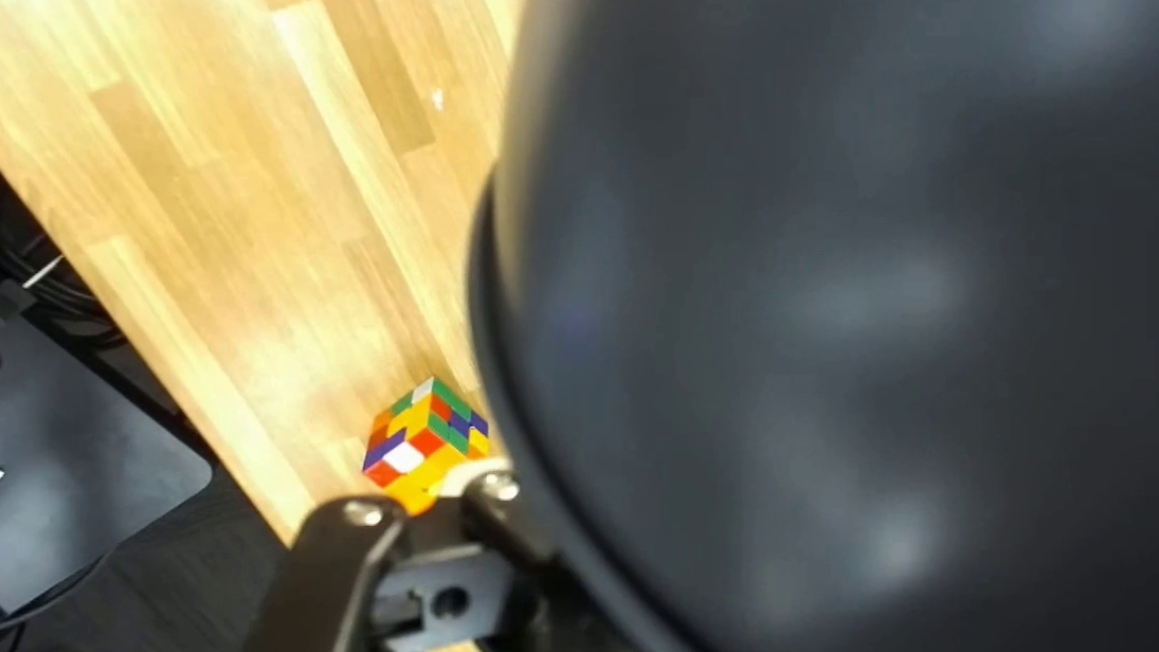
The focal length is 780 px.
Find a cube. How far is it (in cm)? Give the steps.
Position in the image: (427, 441)
Edges: (376, 483), (468, 405)
Apparent size = √((468 - 376)² + (483 - 405)²) = 121 px
True size ≈ 7.5 cm
Distance = focal length × true size / apparent size = 780 × 7.5 / 121 = 48.3 cm
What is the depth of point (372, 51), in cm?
40.8
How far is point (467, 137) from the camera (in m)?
0.438
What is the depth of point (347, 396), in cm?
51.1
